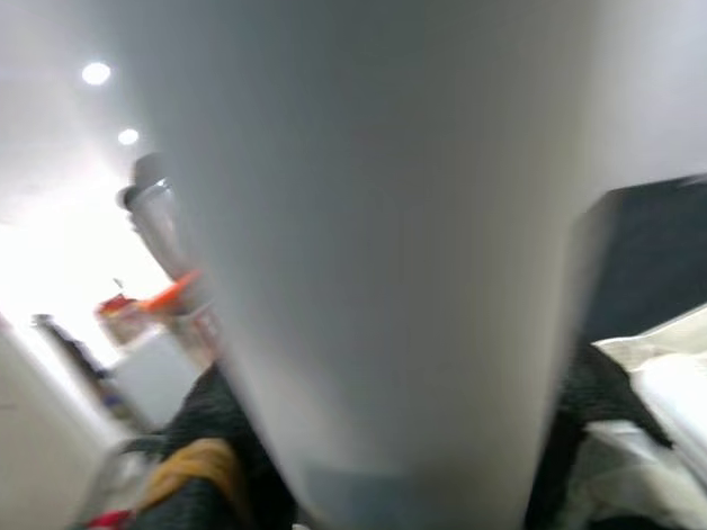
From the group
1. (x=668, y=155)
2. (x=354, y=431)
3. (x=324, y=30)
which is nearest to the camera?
(x=324, y=30)

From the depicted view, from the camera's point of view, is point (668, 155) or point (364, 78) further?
point (668, 155)

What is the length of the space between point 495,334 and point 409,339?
0.011m

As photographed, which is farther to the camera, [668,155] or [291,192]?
[668,155]

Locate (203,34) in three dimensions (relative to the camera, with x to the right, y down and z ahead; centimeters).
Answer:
(-1.4, -2.1, 4.1)

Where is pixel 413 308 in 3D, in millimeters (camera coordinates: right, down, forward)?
(7, 5, 50)

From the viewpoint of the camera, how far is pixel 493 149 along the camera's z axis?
43mm

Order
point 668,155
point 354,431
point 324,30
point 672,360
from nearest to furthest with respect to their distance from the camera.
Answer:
1. point 324,30
2. point 354,431
3. point 672,360
4. point 668,155

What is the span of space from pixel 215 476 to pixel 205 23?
0.055m

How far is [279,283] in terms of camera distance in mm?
52

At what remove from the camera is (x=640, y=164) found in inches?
31.25

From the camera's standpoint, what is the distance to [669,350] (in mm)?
341

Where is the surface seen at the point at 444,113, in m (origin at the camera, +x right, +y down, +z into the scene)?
(0.008, -0.014, 0.041)

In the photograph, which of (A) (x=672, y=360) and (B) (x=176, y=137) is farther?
(A) (x=672, y=360)

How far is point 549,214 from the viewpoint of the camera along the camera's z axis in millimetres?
49

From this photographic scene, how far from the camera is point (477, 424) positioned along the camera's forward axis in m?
0.061

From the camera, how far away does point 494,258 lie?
4.9cm

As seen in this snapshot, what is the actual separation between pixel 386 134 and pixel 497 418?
42 mm

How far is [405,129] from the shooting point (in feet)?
0.136

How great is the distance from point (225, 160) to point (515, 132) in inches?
1.13

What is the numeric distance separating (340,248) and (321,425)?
29 millimetres

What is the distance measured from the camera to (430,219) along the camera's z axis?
0.045 meters

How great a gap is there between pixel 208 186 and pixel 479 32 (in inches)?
1.21
